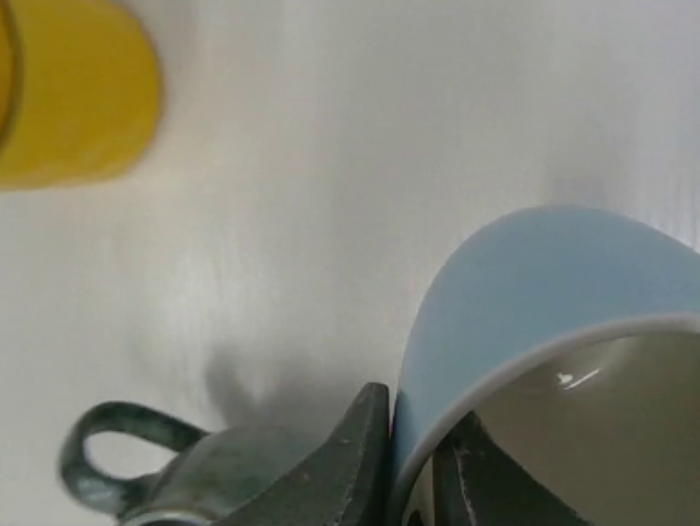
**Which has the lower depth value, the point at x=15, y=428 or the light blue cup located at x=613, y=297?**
The light blue cup located at x=613, y=297.

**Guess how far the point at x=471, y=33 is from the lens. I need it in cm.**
26.9 cm.

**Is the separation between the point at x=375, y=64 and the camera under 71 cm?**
Yes.

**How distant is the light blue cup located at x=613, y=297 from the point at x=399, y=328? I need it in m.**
0.191 m.

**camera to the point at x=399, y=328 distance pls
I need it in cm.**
29.3 cm.

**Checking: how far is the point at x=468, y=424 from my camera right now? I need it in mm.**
113 mm.

